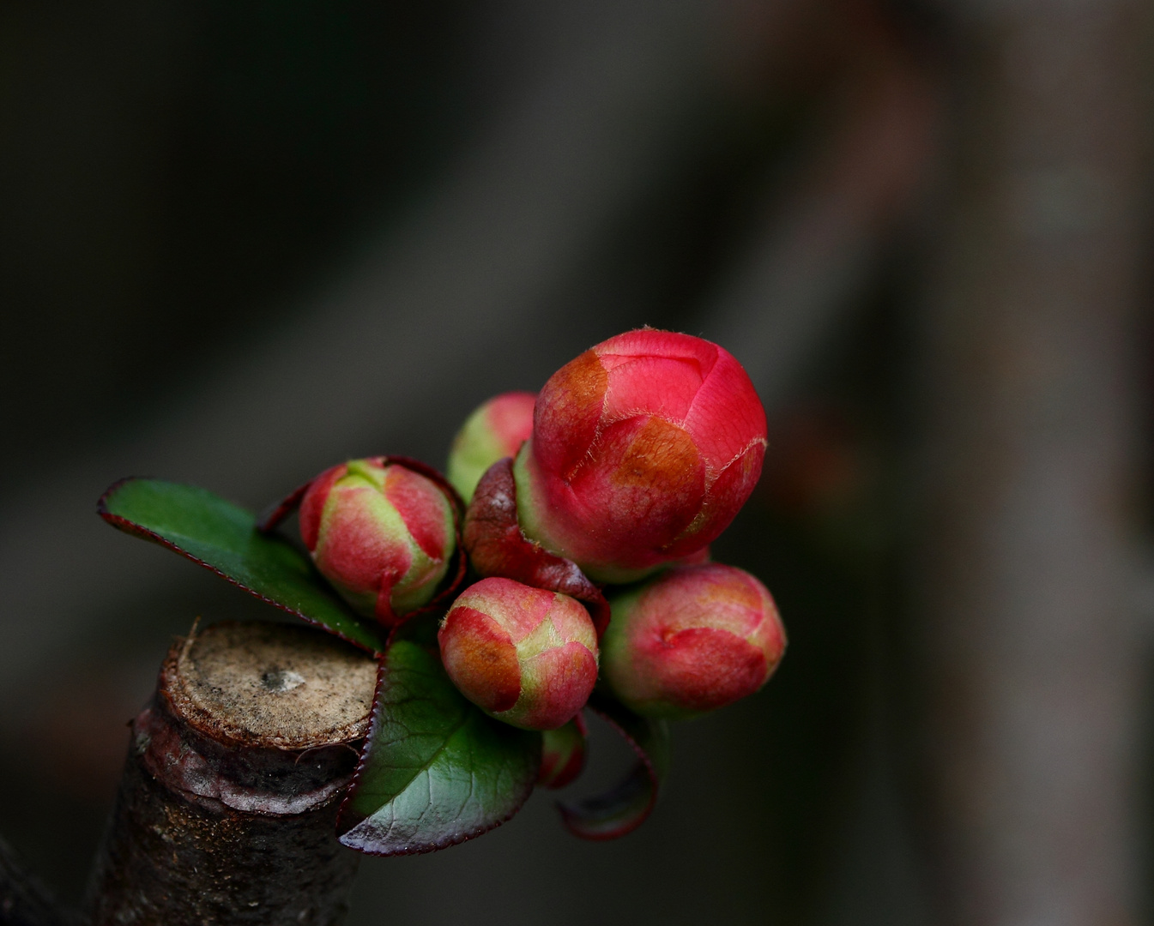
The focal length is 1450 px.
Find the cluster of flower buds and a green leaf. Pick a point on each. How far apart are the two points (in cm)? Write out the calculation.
Cluster of flower buds: pixel (574, 540), depth ≈ 7.4 cm
Green leaf: pixel (233, 550), depth ≈ 7.8 cm
Offset across the image ≈ 1.8 cm
Depth offset = 7.8 − 7.4 = 0.4 cm
Distance = √(offset across the image² + depth offset²) = √(1.8² + 0.4²) = 1.8 cm
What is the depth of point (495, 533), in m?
0.075
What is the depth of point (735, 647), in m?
0.075
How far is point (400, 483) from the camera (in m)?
0.076
